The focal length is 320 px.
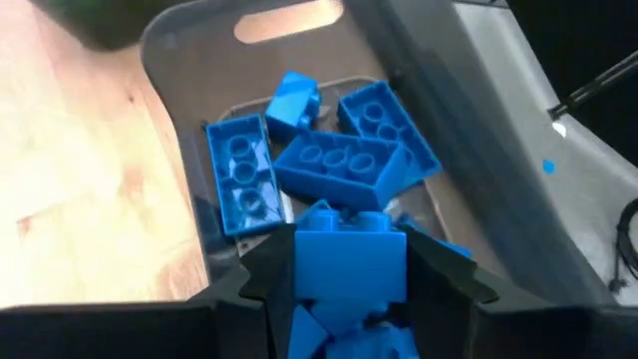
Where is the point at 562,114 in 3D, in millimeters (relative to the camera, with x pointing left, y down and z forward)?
(-883, -246, 1175)

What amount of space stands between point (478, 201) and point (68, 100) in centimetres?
26.8

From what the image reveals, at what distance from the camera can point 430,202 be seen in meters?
0.20

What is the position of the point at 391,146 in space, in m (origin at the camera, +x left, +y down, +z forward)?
(-0.034, -0.017, 0.160)

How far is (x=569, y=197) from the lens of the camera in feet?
3.56

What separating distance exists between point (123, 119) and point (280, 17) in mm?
133

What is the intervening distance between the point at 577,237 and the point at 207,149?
4.121 feet

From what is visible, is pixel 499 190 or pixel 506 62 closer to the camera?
pixel 499 190

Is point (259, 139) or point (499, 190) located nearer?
point (499, 190)

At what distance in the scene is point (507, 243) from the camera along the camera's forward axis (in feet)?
0.54

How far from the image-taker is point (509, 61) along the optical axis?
4.067 feet

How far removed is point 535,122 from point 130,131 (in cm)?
132.9

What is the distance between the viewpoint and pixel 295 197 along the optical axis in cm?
18.0

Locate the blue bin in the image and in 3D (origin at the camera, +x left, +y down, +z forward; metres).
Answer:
(179, 60), at (0.069, -0.059, 0.156)

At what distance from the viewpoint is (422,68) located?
0.17 meters

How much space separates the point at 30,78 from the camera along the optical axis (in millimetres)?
219

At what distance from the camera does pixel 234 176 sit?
17.7cm

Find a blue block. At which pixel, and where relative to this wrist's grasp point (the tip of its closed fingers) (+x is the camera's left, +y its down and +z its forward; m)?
[348,261], offset (0.003, 0.003, -0.021)

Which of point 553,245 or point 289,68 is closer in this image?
point 553,245

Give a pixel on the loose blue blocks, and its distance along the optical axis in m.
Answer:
(343, 164), 0.164 m
